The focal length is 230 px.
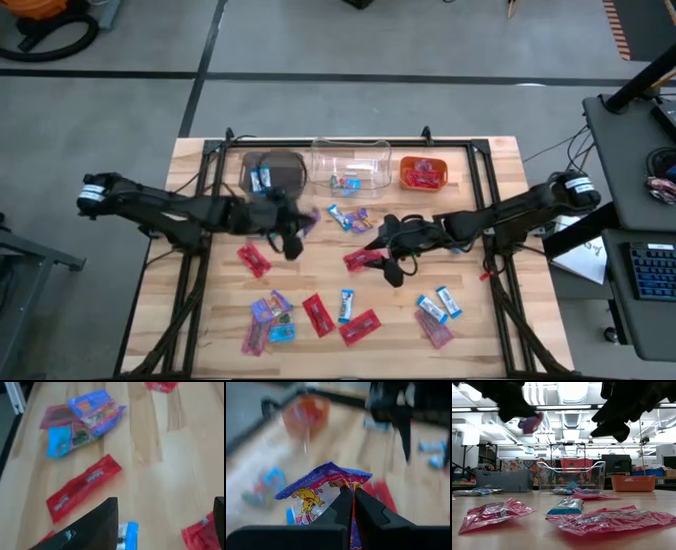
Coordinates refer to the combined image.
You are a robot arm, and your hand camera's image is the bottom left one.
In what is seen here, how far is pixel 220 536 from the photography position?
0.299ft

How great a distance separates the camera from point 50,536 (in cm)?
30.0

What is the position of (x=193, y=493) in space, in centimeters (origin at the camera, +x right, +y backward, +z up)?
(9.4, -25.4, -3.1)

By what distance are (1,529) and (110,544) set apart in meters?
0.309

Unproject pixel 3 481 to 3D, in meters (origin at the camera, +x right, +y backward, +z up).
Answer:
(-0.175, -0.411, -0.025)

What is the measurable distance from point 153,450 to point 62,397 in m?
0.260

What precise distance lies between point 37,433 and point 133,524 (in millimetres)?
279

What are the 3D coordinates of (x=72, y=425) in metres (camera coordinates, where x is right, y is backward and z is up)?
(-0.064, -0.408, 0.069)

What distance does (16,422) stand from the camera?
506mm

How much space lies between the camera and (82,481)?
326 mm

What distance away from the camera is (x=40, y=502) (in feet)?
1.139

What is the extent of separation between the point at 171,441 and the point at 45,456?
21.1 centimetres

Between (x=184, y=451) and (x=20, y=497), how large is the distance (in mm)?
250

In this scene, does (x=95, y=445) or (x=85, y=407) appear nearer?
(x=95, y=445)

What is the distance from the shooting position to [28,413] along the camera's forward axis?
507mm

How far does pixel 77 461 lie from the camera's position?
0.366 meters

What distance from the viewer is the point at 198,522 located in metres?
0.232

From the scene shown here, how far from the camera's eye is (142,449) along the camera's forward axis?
0.325m

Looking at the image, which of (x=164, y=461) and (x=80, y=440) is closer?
(x=164, y=461)

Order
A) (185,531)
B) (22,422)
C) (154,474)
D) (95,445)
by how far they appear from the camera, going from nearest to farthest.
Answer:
(185,531) → (154,474) → (95,445) → (22,422)

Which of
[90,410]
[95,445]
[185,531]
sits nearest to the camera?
[185,531]

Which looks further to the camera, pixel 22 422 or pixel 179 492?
pixel 22 422

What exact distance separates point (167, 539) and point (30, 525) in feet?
0.625
